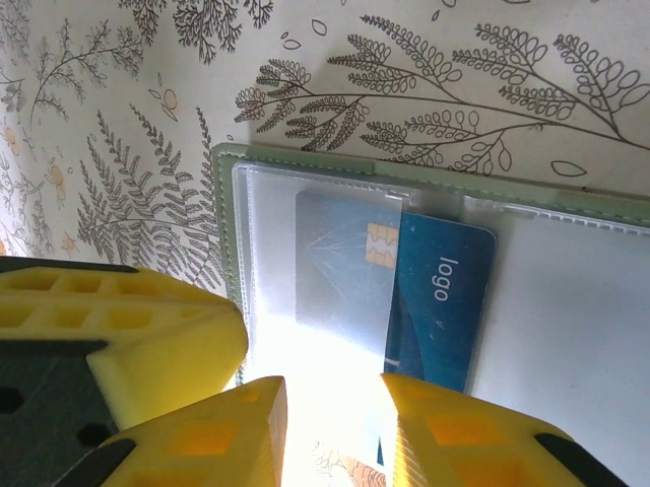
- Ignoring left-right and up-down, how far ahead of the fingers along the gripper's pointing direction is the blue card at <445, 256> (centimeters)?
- 1.3 centimeters
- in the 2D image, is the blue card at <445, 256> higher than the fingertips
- yes
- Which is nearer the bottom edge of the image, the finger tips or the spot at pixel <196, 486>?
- the spot at pixel <196, 486>
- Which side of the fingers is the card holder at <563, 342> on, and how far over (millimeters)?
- right 49 millimeters
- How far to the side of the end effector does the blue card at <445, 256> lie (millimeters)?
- right 26 millimeters
